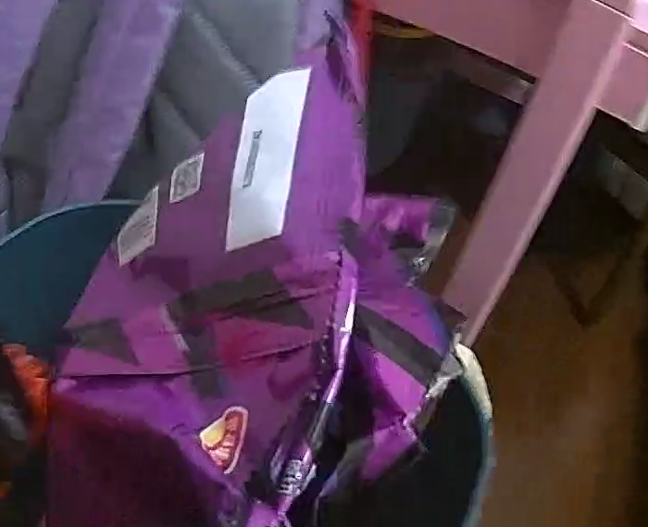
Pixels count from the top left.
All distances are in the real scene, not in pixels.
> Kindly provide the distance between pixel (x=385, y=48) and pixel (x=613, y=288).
approx. 70.3 centimeters
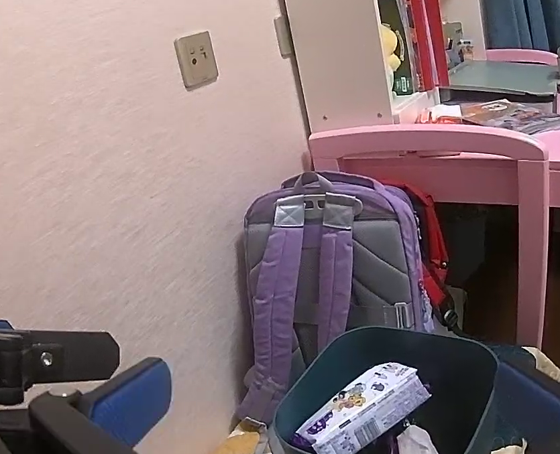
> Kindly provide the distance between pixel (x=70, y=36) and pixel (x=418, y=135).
approx. 62.8 centimeters
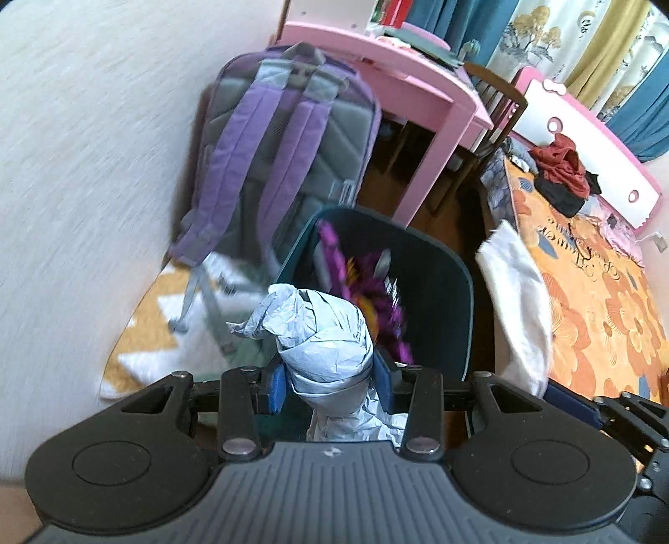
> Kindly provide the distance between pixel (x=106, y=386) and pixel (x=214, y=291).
approx. 29.2 centimeters
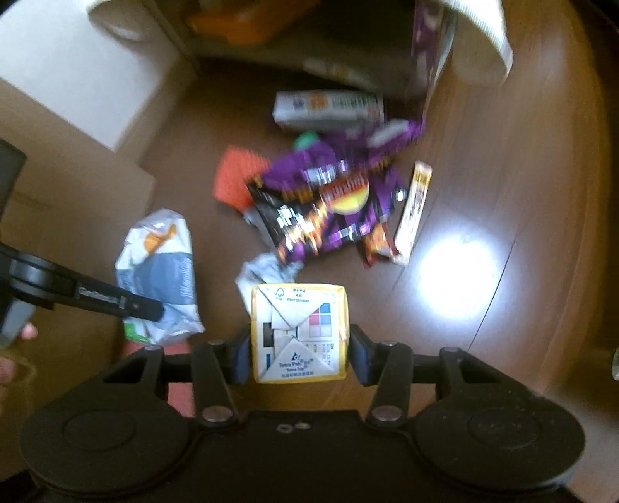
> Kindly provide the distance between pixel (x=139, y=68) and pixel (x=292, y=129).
approx. 33.7 centimeters
